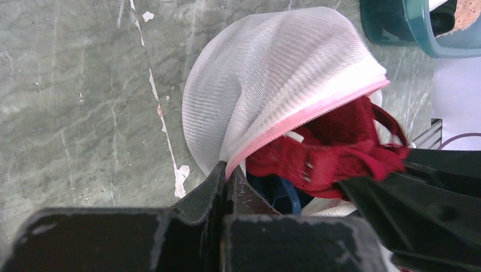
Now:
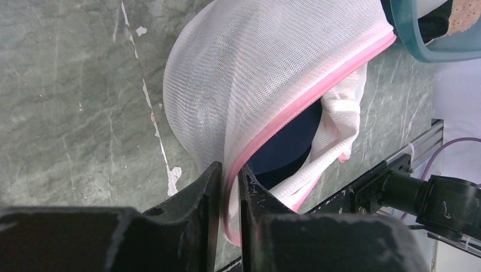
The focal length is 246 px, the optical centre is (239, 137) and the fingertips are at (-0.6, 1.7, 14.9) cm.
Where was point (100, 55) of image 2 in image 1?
[103, 40]
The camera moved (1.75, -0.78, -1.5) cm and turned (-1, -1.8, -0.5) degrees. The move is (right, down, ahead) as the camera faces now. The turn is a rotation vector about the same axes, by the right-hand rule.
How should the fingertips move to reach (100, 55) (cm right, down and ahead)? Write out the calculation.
Same point in image 1: (103, 40)
Lens distortion: small
Corrected for the turn = (103, 40) rotated by (1, 1.8, 0.5) degrees = (113, 36)
Disparity in y = 36 − 55 = -19 px
Pixels from centre = 36 − 137 = -101 px
Depth = (focal length × move down − pixels from centre × move ahead) / disparity = (246 × (-0.78) − (-101) × (-1.5)) / (-19) = (-191.88 − 151.5) / (-19) = -343.38 / (-19) = 18.1 cm
Right of the camera ≈ -10.4 cm
Down from the camera ≈ -6.1 cm
Offset = (right, down, depth) − fingertips = (-10.4, -6.1, 18.1) − (-0.6, 1.7, 14.9) = (-9.8, -7.8, 3.2) cm
Between the fingers? no
